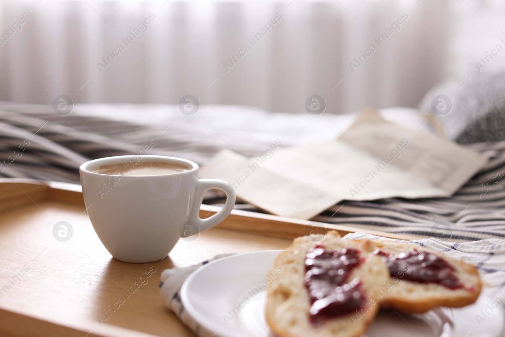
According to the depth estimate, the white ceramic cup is 46.7 centimetres from the camera.
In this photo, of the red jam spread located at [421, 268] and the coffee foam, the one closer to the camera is the red jam spread.
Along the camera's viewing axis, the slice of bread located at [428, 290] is 39.8 centimetres out.
